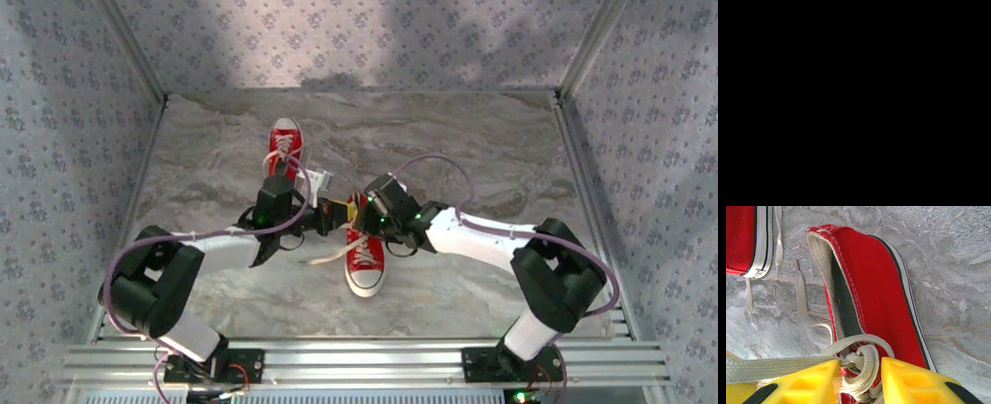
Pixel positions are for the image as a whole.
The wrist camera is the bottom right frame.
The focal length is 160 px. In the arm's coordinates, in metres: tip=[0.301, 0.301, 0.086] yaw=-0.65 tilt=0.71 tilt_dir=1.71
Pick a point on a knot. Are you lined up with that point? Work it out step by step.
Knot: pixel (864, 359)
Where the gripper would land if lowered straight down: (861, 365)
Offset right in the picture ≈ 0.001 m
Offset up in the picture ≈ 0.003 m
Picture right, in the arm's axes = (cos(yaw), sin(yaw)) = (cos(-0.65), sin(-0.65)) = (0.796, -0.605)
Picture up, in the arm's axes = (-sin(yaw), cos(yaw)) = (0.605, 0.796)
Move = offset right · picture right + offset up · picture up = 0.001 · (0.796, -0.605) + 0.003 · (0.605, 0.796) = (0.003, 0.002) m
Goal = tip + move = (0.301, 0.301) + (0.003, 0.002) = (0.304, 0.303) m
Distance to move = √(0.003² + 0.002²) = 0.004 m
Lined up (within 0.02 m)? 0.004 < 0.02, so yes
